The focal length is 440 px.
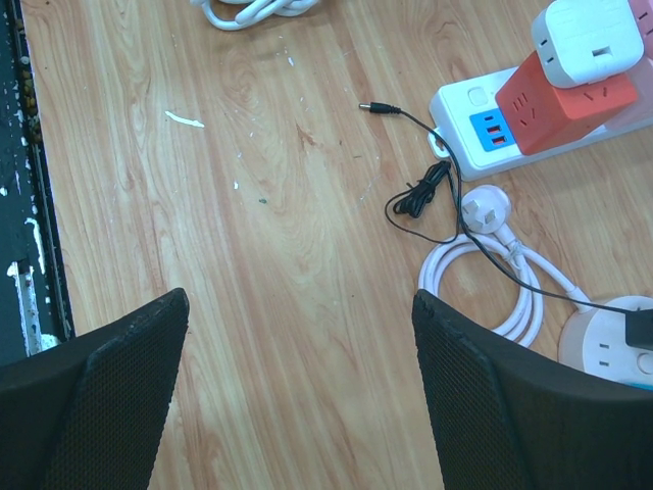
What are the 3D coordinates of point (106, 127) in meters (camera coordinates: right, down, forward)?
(-0.178, -0.095, 0.348)

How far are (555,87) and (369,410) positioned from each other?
26.1cm

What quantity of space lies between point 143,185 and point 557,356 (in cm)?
35.2

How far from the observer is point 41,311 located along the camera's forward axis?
0.308m

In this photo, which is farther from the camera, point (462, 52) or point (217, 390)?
point (462, 52)

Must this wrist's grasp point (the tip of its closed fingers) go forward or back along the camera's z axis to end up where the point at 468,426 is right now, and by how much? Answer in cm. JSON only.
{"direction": "back", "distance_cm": 5.4}

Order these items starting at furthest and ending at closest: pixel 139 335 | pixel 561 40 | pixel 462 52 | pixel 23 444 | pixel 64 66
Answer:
pixel 462 52 → pixel 64 66 → pixel 561 40 → pixel 139 335 → pixel 23 444

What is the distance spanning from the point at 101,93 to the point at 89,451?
345 mm

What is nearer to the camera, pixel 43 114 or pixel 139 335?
pixel 139 335

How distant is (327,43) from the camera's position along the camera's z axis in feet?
1.290

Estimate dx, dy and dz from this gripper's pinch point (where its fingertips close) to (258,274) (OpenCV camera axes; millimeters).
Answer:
(-42, 4, 185)

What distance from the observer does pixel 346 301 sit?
1.108ft

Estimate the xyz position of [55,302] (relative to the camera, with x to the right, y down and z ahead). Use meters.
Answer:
(-0.196, 0.042, 0.311)

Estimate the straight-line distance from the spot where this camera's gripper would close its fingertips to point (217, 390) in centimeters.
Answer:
19.4

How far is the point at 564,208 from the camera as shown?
0.382 metres

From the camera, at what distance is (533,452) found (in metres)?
0.067

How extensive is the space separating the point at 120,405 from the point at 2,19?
41.3cm

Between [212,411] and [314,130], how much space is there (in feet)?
0.769

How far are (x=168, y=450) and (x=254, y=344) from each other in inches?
3.57

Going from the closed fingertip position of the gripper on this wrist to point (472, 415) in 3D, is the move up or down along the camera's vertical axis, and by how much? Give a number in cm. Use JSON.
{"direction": "down", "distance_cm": 1.7}

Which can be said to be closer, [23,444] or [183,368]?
[23,444]

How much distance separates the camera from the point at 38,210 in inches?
12.82

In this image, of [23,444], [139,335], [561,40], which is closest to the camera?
[23,444]

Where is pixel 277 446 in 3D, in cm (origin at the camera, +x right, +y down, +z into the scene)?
(-3.5, 14.1, 30.6)

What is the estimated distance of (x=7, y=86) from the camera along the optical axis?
0.346 metres

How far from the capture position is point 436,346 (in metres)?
0.119

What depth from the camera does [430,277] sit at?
1.108 ft
